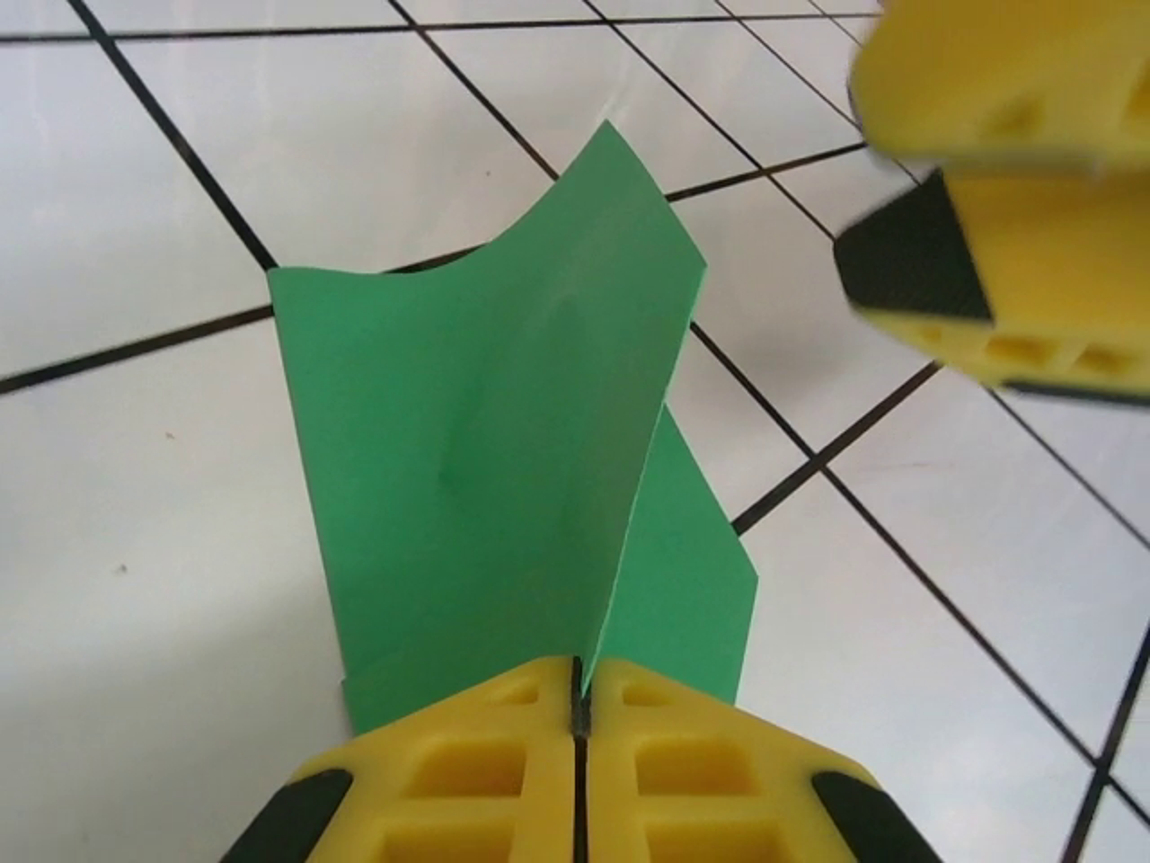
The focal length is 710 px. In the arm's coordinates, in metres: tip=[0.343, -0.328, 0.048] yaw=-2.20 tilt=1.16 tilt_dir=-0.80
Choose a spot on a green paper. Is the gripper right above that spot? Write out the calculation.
Green paper: at (505, 507)
Going straight down, the gripper lands at: (495, 764)
Error right in the picture ≈ -0.007 m
Error up in the picture ≈ 0.038 m
Picture right, in the arm's axes = (cos(yaw), sin(yaw)) = (cos(-2.20), sin(-2.20)) = (-0.589, -0.808)
Picture up, in the arm's axes = (-sin(yaw), cos(yaw)) = (0.808, -0.589)
Move = error right × picture right + error up × picture up = -0.007 × (-0.589, -0.808) + 0.038 × (0.808, -0.589) = (0.035, -0.017) m
Goal = tip + move = (0.343, -0.328) + (0.035, -0.017) = (0.378, -0.345) m
Distance to move = √(0.035² + (-0.017)²) = 0.039 m
Lined up (within 0.02 m)? 0.039 ≥ 0.02, so no
